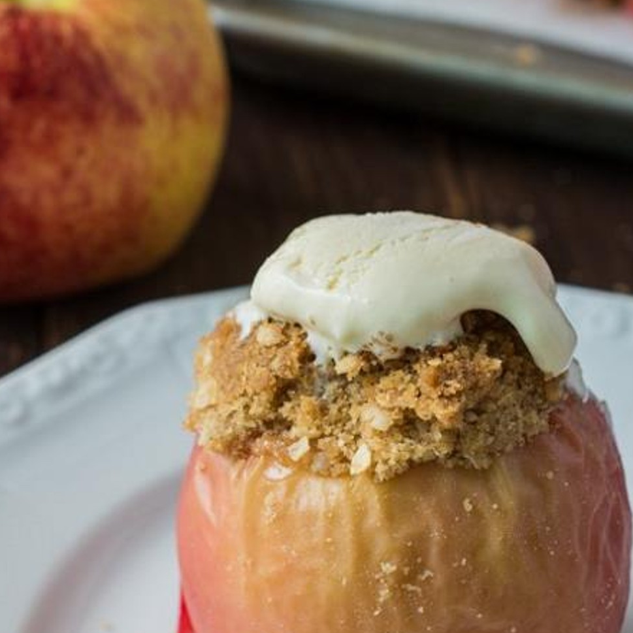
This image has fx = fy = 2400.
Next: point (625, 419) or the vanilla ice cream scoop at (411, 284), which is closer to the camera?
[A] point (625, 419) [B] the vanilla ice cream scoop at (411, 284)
B
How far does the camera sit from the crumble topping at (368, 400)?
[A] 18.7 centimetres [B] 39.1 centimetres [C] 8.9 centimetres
B
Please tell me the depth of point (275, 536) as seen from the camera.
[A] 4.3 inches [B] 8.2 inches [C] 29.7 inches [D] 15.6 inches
D
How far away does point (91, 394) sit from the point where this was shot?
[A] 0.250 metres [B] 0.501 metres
B
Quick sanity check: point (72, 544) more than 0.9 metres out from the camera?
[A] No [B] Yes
A
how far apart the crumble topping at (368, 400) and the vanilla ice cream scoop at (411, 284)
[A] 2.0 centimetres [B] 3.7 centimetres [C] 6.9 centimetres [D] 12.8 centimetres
A
